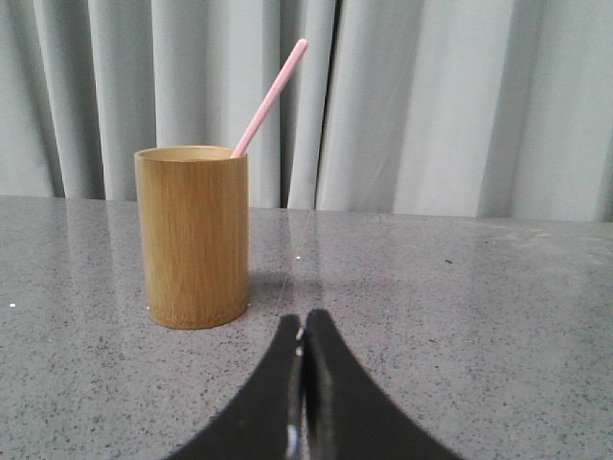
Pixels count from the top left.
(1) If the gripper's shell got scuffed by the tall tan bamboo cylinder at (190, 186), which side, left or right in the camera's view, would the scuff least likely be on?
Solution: right
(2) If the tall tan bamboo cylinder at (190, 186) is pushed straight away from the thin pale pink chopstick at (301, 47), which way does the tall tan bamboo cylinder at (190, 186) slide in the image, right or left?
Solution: left
